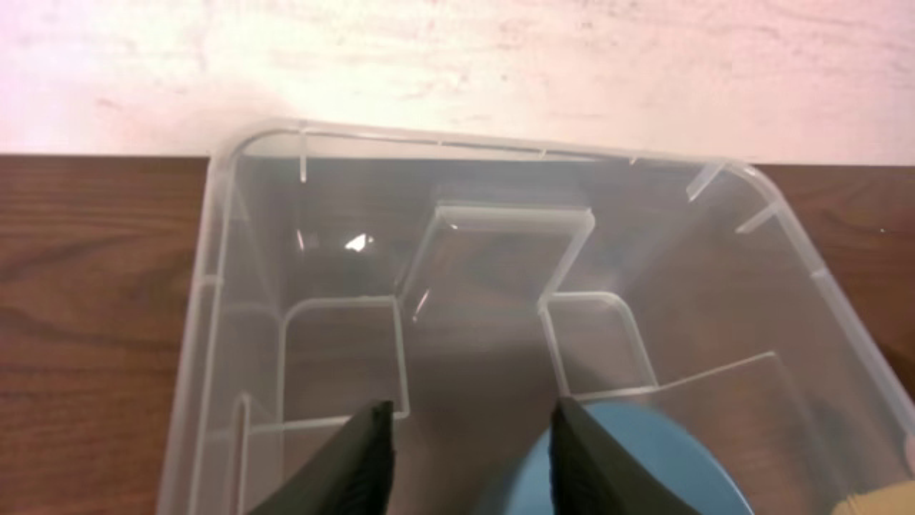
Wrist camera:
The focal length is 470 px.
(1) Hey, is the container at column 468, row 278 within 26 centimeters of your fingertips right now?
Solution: yes
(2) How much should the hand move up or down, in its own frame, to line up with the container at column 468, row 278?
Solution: 6.9 centimeters down
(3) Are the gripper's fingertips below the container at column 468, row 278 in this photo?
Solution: yes
